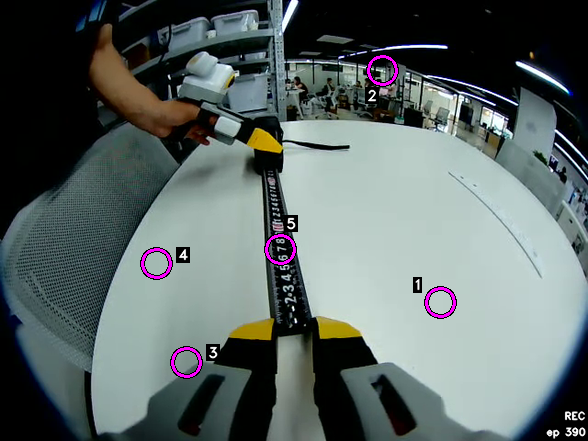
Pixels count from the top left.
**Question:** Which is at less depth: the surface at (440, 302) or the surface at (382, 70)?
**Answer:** the surface at (440, 302)

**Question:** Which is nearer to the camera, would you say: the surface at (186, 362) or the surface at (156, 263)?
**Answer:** the surface at (186, 362)

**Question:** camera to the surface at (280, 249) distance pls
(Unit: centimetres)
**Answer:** about 16.8 centimetres

